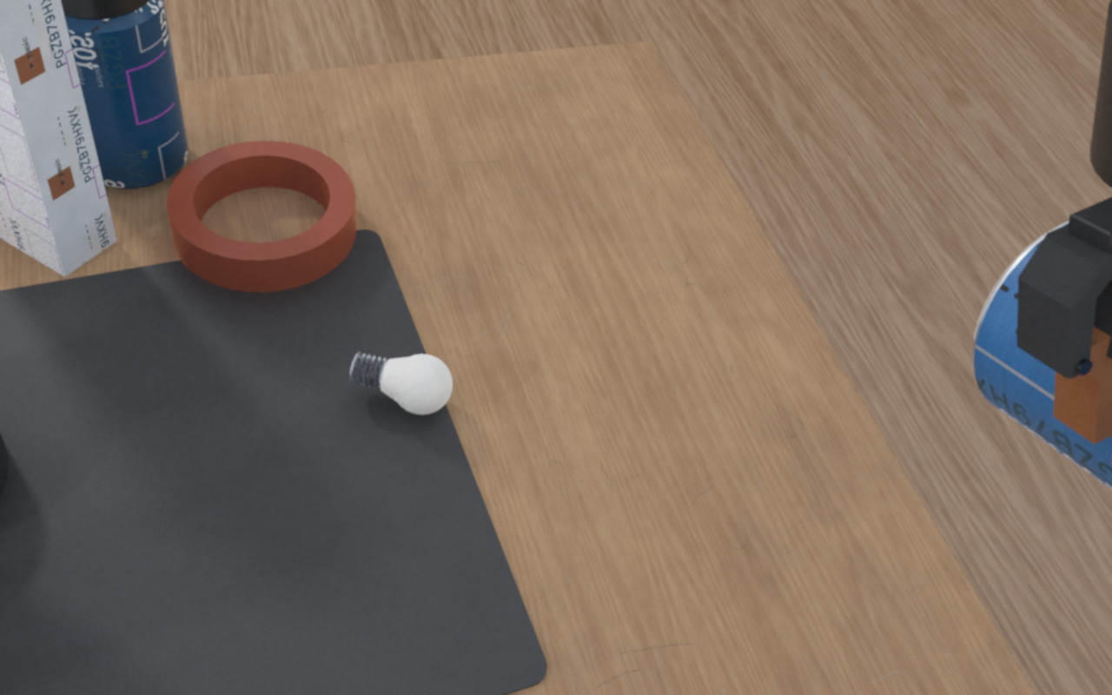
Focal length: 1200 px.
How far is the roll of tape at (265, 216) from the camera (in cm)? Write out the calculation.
True size: about 10.2 cm
Endpoints: (168, 216), (355, 216)
Size in the image = 355 - 168 = 187 px
Distance = focal length * true size / size in the image = 1200 * 10.2 / 187 = 65.5 cm
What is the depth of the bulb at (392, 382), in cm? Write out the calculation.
True size: about 5.3 cm
Endpoints: (350, 381), (452, 385)
Size in the image = sqrt((452 - 350)^2 + (385 - 381)^2) = 102 px
Distance = focal length * true size / size in the image = 1200 * 5.3 / 102 = 62.4 cm
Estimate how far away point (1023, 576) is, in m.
1.558
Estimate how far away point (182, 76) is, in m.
2.118
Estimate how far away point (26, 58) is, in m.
0.568
